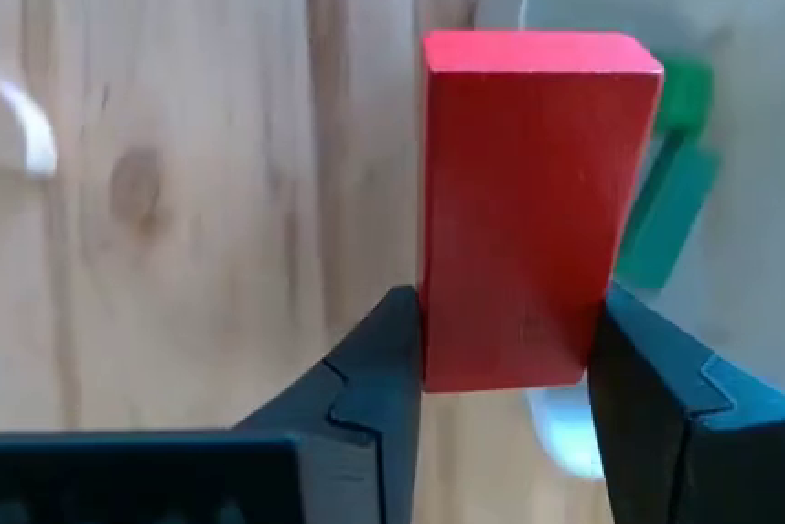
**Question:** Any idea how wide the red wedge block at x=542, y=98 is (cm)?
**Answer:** 2.9 centimetres

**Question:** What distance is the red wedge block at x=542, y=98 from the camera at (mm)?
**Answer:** 76 millimetres

